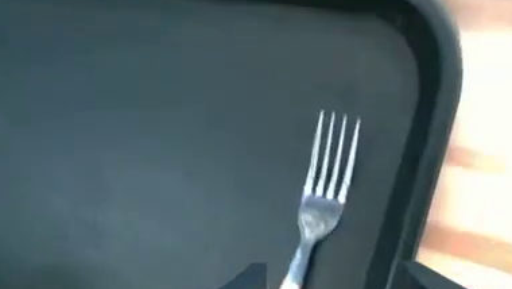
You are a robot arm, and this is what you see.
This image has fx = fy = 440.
### how much further forward from the jaw tips to the fork
[a] 21.4 centimeters
[b] 35.6 centimeters
[c] 59.1 centimeters
[d] 12.9 centimeters
d

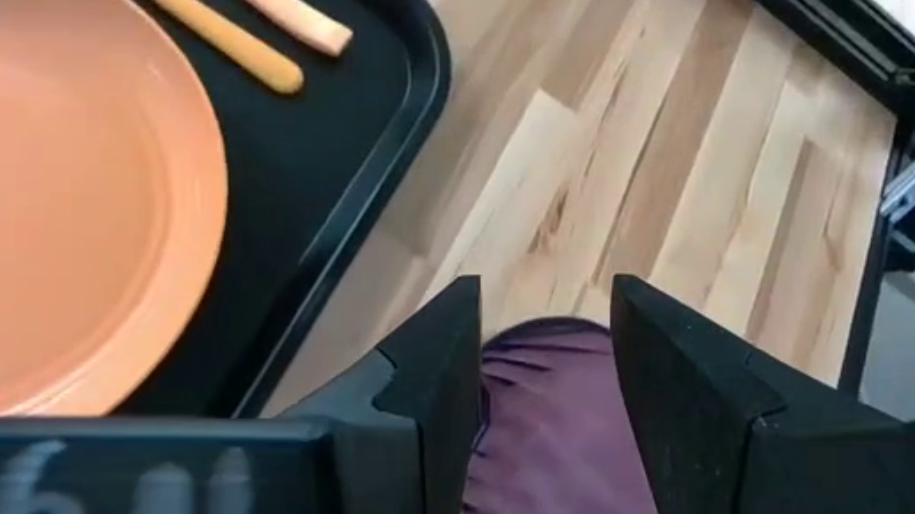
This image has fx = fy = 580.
### how much further forward from the jaw tips to the plate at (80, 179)
[a] 16.7 centimeters
[b] 31.5 centimeters
a

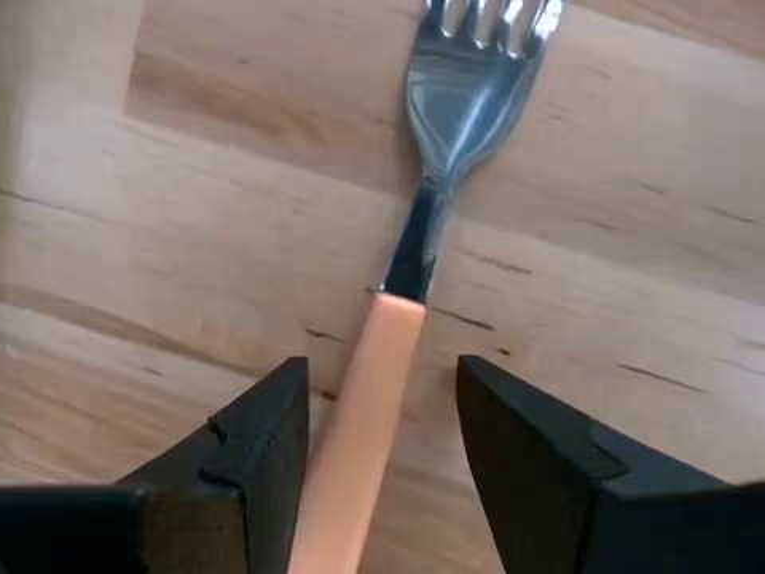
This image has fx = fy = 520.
### how much further forward from the jaw tips to the fork
0.8 centimeters.

